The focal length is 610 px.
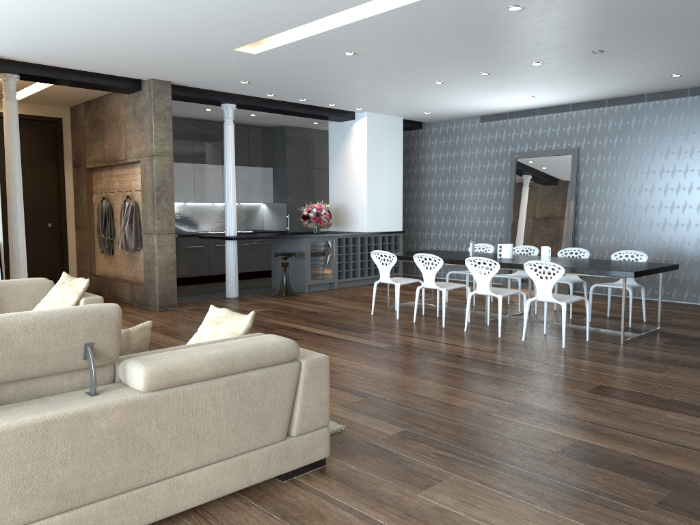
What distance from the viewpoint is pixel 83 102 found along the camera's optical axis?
9388 millimetres

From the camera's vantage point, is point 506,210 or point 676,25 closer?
point 676,25

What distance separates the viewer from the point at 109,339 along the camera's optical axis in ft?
8.19

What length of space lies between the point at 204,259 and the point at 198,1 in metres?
6.55

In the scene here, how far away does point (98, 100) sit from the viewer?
8981 millimetres

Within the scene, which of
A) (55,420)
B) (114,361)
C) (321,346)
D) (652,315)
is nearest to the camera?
(55,420)

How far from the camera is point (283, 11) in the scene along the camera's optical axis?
5.13 meters

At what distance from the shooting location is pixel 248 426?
9.13 ft

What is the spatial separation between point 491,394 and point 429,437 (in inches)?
39.1

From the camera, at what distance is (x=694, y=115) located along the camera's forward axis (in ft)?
27.4

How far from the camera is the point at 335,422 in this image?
12.3 feet

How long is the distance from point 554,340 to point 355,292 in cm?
415

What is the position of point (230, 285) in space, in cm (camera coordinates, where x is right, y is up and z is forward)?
(-182, -35, 921)

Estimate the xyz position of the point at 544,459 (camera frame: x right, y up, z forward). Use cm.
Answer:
(104, -105, 323)

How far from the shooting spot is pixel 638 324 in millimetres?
7006

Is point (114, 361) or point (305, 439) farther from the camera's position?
point (305, 439)

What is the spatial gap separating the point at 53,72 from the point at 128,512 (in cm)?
634

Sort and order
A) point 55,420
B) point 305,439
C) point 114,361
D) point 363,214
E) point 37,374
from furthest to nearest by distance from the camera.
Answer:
point 363,214
point 305,439
point 114,361
point 37,374
point 55,420

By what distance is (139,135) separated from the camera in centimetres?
805

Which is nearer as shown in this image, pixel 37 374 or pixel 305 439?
pixel 37 374

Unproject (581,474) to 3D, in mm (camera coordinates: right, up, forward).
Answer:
(1161, -1065, 3042)

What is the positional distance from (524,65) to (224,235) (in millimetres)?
4993

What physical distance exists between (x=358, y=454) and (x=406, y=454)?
0.26 meters
